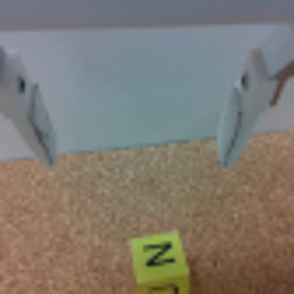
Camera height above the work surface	255 mm
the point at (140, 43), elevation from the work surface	110 mm
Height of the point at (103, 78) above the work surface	79 mm
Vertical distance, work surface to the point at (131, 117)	34 mm
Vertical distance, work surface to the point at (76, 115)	43 mm
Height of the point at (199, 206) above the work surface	0 mm
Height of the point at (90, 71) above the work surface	87 mm
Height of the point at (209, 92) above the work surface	54 mm
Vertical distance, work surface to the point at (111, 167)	0 mm
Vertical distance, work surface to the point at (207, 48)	99 mm
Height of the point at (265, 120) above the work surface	16 mm
